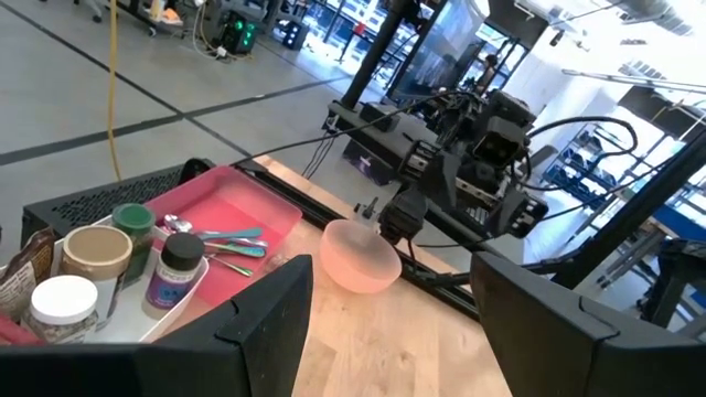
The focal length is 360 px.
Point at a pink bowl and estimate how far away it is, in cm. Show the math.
Position in the image: (354, 274)
Opposite edges: (326, 227), (386, 287)
Apparent size = sqrt((386 - 326)**2 + (287 - 227)**2) = 85 px
Real size ~ 16.4 cm
Depth = focal length * real size / apparent size = 360 * 16.4 / 85 = 69.5 cm
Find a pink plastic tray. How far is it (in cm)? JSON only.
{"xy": [222, 200], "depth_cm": 70.6}
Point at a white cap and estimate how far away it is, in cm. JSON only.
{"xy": [64, 297], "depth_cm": 30.7}
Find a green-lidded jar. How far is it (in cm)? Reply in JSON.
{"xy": [134, 216], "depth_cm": 41.8}
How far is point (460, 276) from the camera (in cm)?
79.4
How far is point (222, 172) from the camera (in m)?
0.695
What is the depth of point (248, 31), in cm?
457.9
